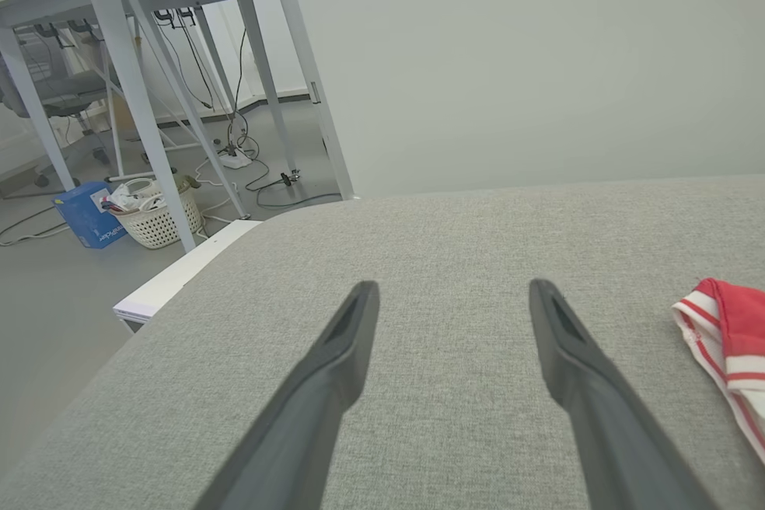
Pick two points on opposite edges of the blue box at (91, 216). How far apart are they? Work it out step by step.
Physical span ~ 22.4 cm
Opposite edges: (78, 186), (104, 245)
Span in pixels = sqrt((104 - 78)**2 + (245 - 186)**2) = 64 px
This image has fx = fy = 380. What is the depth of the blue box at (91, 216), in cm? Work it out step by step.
Distance = focal length * physical span / span in pixels = 380 * 22.4 / 64 = 133.0 cm
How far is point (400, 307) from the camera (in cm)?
28.1
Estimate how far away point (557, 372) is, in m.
0.09
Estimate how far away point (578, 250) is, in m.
0.30
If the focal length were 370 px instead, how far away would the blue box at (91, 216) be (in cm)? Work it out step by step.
Distance = focal length * physical span / span in pixels = 370 * 22.4 / 64 = 129.5 cm
